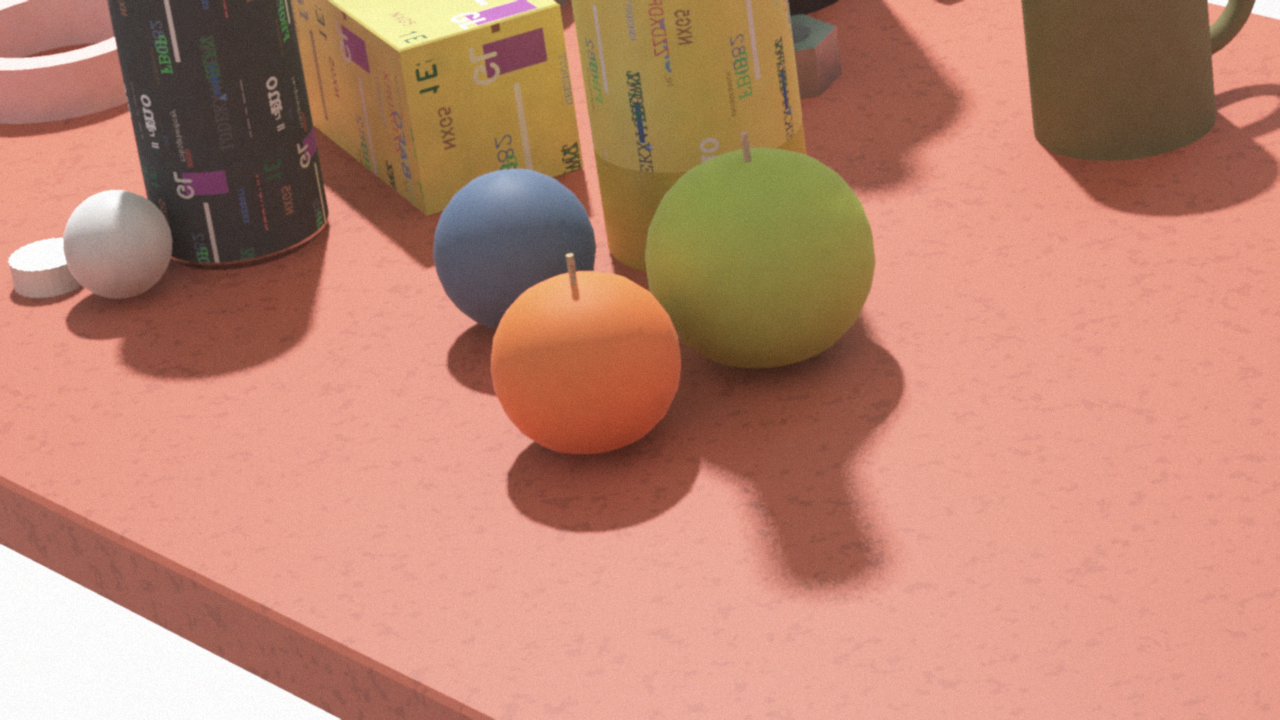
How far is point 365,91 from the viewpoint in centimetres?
150.4

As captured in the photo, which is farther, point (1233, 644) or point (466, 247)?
point (466, 247)

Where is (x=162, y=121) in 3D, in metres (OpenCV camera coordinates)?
(-0.174, -0.087, 1.436)

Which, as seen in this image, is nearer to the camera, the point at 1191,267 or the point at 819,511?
the point at 819,511

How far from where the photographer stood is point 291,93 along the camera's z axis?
1446 millimetres

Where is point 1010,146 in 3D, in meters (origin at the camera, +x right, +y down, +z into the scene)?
(0.138, -0.080, 1.469)

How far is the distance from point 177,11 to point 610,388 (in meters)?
0.26

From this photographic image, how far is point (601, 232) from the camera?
144.7 cm

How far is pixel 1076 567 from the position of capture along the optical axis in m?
1.18

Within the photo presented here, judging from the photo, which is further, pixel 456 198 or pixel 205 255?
pixel 205 255

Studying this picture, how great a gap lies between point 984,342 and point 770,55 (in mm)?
136

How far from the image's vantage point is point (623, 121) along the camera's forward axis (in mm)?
1385

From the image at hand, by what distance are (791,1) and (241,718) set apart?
95.2 centimetres

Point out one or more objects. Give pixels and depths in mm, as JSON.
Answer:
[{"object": "ball", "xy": [117, 244], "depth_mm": 1425}]

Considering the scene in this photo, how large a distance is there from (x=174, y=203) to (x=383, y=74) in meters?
0.09

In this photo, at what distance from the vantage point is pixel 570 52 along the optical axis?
1.62 metres

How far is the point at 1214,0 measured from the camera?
3.31m

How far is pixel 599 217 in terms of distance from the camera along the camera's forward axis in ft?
4.79
